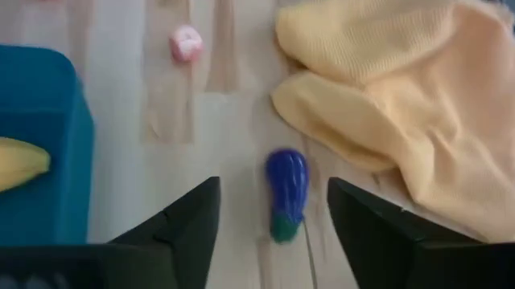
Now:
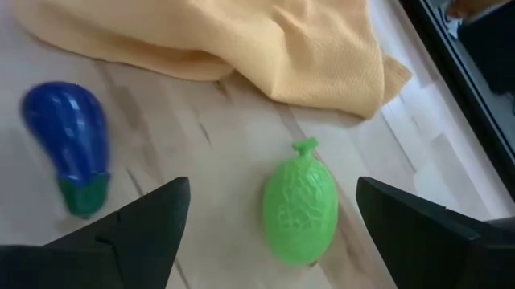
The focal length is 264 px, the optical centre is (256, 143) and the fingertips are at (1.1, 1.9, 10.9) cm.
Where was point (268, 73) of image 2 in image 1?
[419, 181]
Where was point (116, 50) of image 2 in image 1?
[316, 132]
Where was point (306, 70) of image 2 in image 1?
[449, 187]
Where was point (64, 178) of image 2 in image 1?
[280, 211]
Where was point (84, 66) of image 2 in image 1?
[295, 136]
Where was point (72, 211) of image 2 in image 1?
[271, 233]
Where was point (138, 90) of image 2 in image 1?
[321, 162]
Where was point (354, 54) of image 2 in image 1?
[496, 187]
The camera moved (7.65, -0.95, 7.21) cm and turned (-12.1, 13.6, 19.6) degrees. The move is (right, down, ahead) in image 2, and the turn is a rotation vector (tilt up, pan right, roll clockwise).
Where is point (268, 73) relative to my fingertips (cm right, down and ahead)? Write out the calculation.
Same point in image 1: (419, 181)
Lens distortion: small
Without the rotation = (419, 181) rotated by (12.1, -13.6, -19.6) degrees = (338, 83)
Shift in x = 338 - 268 = 70 px
Pixels from centre = 338 - 256 = 82 px
Depth = (focal length * move right - pixels from centre * move ahead) / shift = (264 * 7.65 - 82 * 7.21) / 70 = (2019.6 - 591.22) / 70 = 1428.38 / 70 = 20.4 cm
Right of the camera = (x - centre x) * depth / focal length = (268 - 256) * 20.4 / 264 = 0.9 cm
Down from the camera = (y - centre y) * depth / focal length = (73 - 143) * 20.4 / 264 = -5.4 cm
From the fingertips = (right, down, depth) - fingertips = (0.9, -5.4, 20.4) - (1.1, 1.9, 10.9) = (-0.2, -7.3, 9.5) cm
Between the fingers? no
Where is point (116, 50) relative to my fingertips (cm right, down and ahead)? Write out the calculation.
Same point in image 1: (316, 132)
Lens distortion: small
Without the rotation = (316, 132) rotated by (12.1, -13.6, -19.6) degrees = (237, 67)
Shift in x = 237 - 116 = 121 px
Pixels from centre = 237 - 256 = -19 px
Depth = (focal length * move right - pixels from centre * move ahead) / shift = (264 * 7.65 - (-19) * 7.21) / 121 = (2019.6 - (-136.99)) / 121 = 2156.59 / 121 = 17.8 cm
Right of the camera = (x - centre x) * depth / focal length = (116 - 256) * 17.8 / 264 = -9.4 cm
Down from the camera = (y - centre y) * depth / focal length = (50 - 143) * 17.8 / 264 = -6.3 cm
From the fingertips = (right, down, depth) - fingertips = (-9.4, -6.3, 17.8) - (1.1, 1.9, 10.9) = (-10.5, -8.2, 6.9) cm
Between the fingers? no
